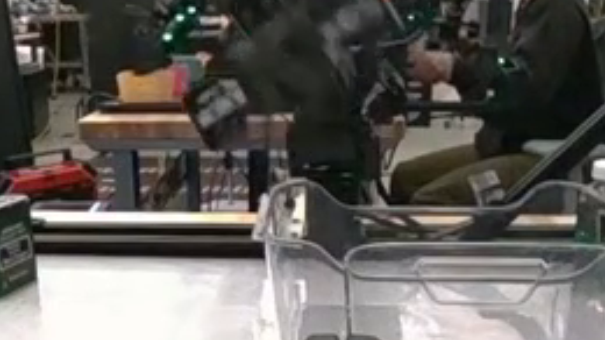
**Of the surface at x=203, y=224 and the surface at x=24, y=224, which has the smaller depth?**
the surface at x=24, y=224

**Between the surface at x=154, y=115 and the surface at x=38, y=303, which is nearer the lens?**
the surface at x=38, y=303

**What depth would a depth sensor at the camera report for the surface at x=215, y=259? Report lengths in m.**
0.762 m

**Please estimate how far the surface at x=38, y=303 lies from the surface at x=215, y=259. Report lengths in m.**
0.184 m

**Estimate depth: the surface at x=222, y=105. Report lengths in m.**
0.594 m

